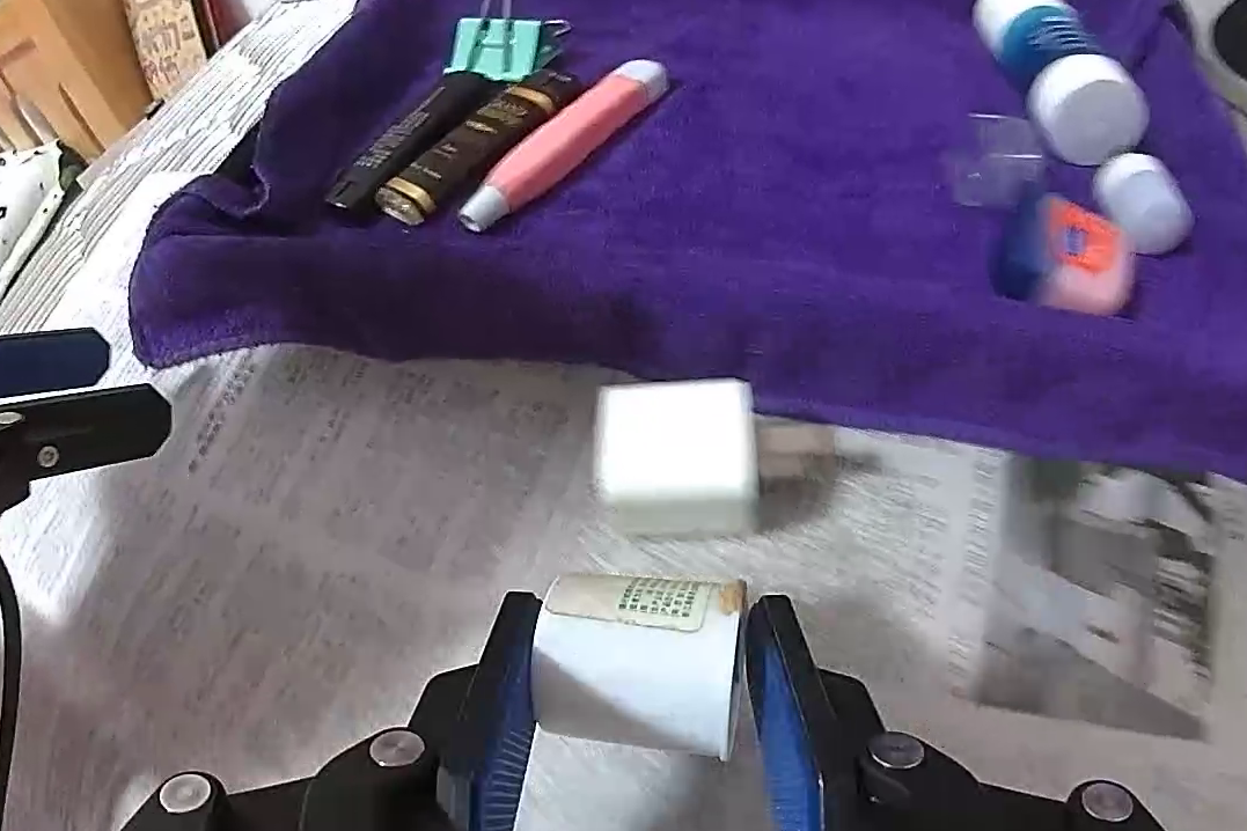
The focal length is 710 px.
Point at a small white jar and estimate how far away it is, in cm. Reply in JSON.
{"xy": [636, 656], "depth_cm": 10.3}
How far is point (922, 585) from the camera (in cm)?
13.9
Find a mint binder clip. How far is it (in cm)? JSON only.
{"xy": [500, 46], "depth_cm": 24.3}
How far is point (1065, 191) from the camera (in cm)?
18.3
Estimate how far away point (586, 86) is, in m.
0.239
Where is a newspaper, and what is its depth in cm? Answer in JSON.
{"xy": [353, 526], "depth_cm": 16.4}
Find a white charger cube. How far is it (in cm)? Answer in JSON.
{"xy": [675, 458], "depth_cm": 13.3}
